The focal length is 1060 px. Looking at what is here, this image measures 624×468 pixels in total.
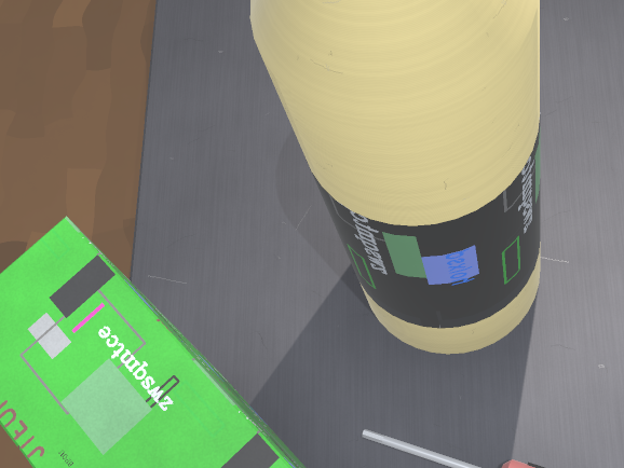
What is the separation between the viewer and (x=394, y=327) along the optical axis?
503 mm

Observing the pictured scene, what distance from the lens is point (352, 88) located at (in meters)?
0.299

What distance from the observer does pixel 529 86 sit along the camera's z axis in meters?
0.333

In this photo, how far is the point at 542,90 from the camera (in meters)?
0.558

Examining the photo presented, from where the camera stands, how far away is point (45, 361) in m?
0.337

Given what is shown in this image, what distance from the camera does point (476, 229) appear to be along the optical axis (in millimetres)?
385

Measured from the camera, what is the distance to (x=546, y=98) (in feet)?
1.824

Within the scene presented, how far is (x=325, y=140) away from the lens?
0.331 meters

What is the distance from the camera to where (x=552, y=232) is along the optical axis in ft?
1.727

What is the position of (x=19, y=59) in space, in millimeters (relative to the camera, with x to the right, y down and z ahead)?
(-496, -296, 1804)

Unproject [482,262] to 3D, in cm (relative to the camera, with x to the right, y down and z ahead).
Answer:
(6.6, 1.1, 41.5)

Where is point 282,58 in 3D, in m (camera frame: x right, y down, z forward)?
(-0.009, -0.051, 0.310)
